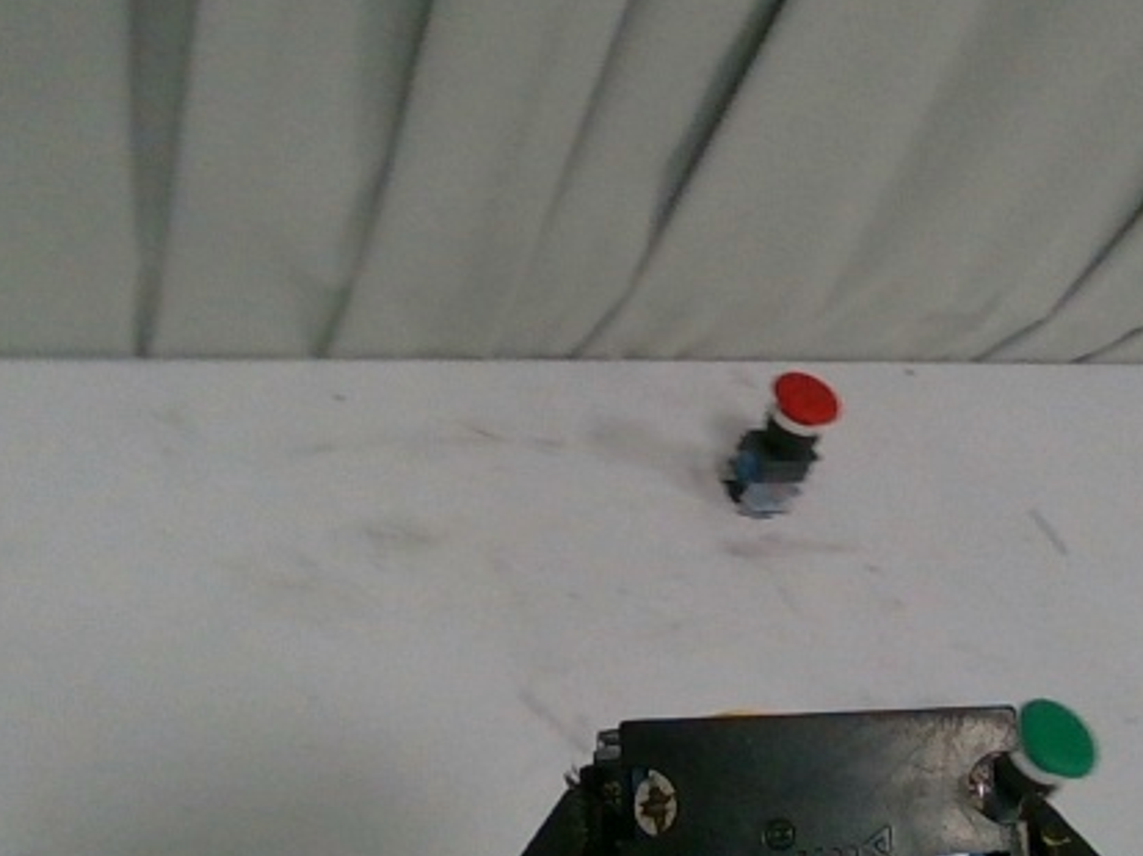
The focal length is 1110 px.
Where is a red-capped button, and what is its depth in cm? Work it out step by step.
Position in the image: (807, 401)
Endpoints: (774, 385), (836, 416)
Span in pixels = √((836 − 774)² + (416 − 385)²) = 69 px
Actual span ≈ 3.5 cm
Depth = focal length × actual span / span in pixels = 1110 × 3.5 / 69 = 56.3 cm
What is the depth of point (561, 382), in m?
0.617
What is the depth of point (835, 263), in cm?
63.3
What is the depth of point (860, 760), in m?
0.089
